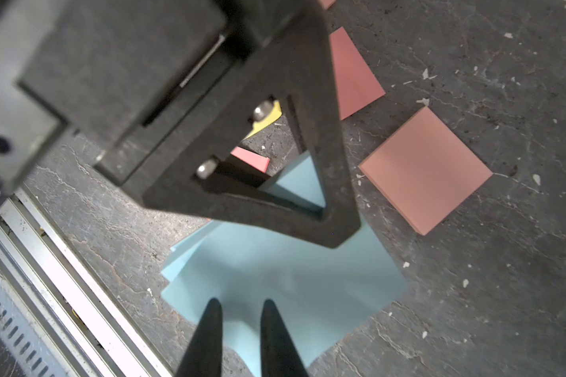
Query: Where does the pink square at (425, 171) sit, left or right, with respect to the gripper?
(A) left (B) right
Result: B
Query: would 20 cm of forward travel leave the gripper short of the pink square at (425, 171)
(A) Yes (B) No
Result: B
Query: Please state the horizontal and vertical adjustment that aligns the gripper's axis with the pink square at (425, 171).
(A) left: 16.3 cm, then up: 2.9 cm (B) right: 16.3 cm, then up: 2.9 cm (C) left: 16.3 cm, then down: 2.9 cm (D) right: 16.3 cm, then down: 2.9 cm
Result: D
